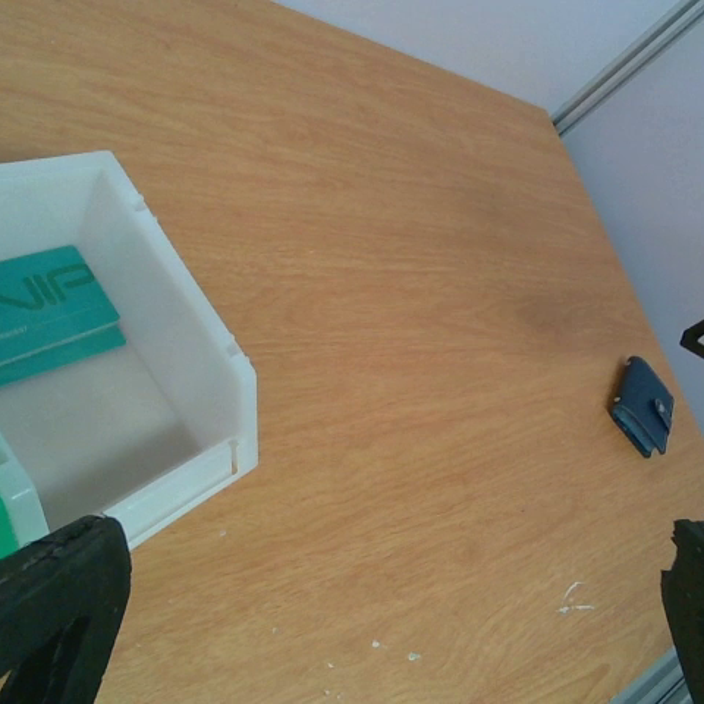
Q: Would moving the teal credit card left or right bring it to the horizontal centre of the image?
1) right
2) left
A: 1
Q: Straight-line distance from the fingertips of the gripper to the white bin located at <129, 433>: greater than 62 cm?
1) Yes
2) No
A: 2
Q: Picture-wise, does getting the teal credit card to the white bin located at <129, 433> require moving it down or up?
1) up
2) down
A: 2
